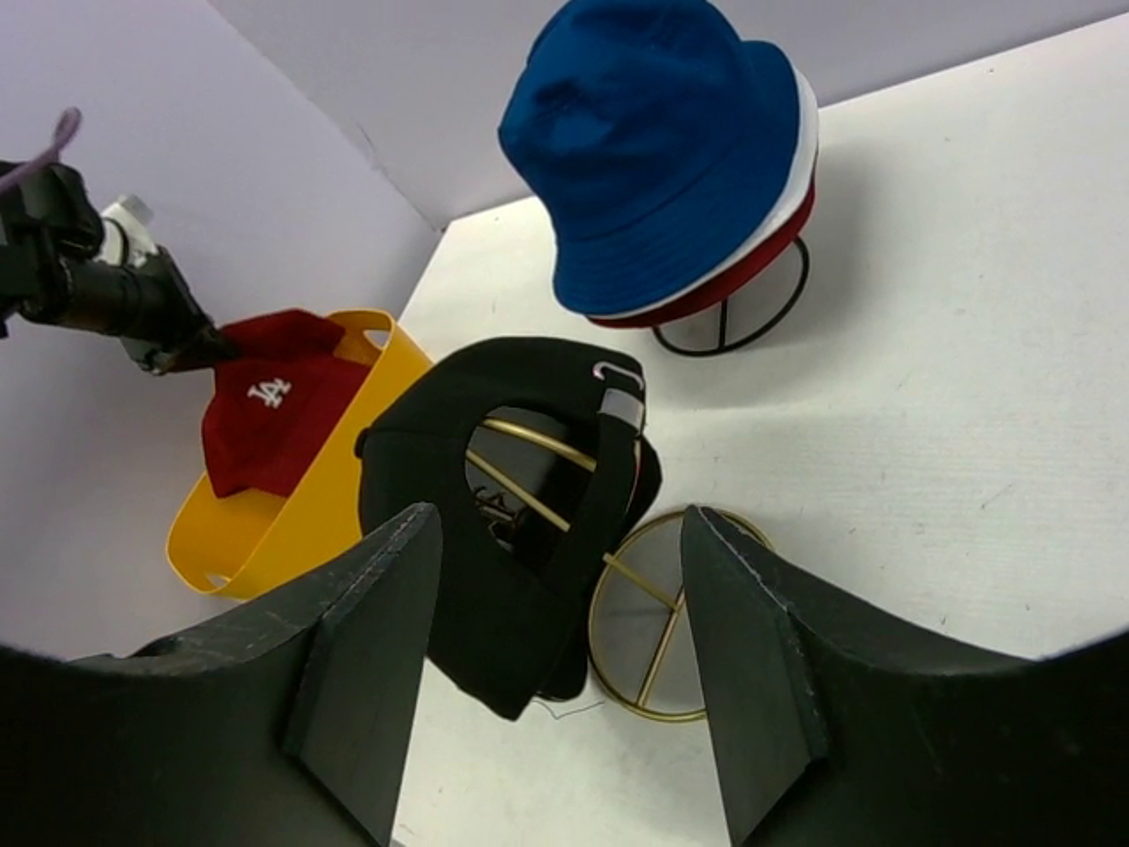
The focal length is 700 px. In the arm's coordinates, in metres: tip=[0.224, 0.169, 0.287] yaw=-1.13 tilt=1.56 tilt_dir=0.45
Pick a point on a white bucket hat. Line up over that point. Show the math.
White bucket hat: at (805, 168)
Going straight down, the gripper lands at: (916, 771)
Gap right in the image ≈ 0.060 m, after correcting for the viewing angle (in raw pixels, the point is left of the landing spot)
Gap up in the image ≈ 0.345 m
Image right, in the arm's axes = (cos(yaw), sin(yaw)) = (cos(-1.13), sin(-1.13)) = (0.427, -0.904)
Image up, in the arm's axes = (-sin(yaw), cos(yaw)) = (0.904, 0.427)
Move = gap right × image right + gap up × image up = 0.060 × (0.427, -0.904) + 0.345 × (0.904, 0.427) = (0.337, 0.093) m
Goal = tip + move = (0.224, 0.169) + (0.337, 0.093) = (0.561, 0.262) m
Length of the move = √(0.337² + 0.093²) = 0.350 m
Lined up before the move (within 0.02 m)? 0.350 ≥ 0.02, so no
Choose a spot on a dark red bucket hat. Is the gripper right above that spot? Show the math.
Dark red bucket hat: at (750, 265)
Going straight down, the gripper lands at: (916, 771)
Gap right in the image ≈ 0.010 m, after correcting for the viewing angle (in raw pixels, the point is left of the landing spot)
Gap up in the image ≈ 0.274 m
Image right, in the arm's axes = (cos(yaw), sin(yaw)) = (cos(-1.13), sin(-1.13)) = (0.427, -0.904)
Image up, in the arm's axes = (-sin(yaw), cos(yaw)) = (0.904, 0.427)
Move = gap right × image right + gap up × image up = 0.010 × (0.427, -0.904) + 0.274 × (0.904, 0.427) = (0.252, 0.108) m
Goal = tip + move = (0.224, 0.169) + (0.252, 0.108) = (0.476, 0.277) m
Length of the move = √(0.252² + 0.108²) = 0.274 m
Lined up (within 0.02 m)? 0.274 ≥ 0.02, so no
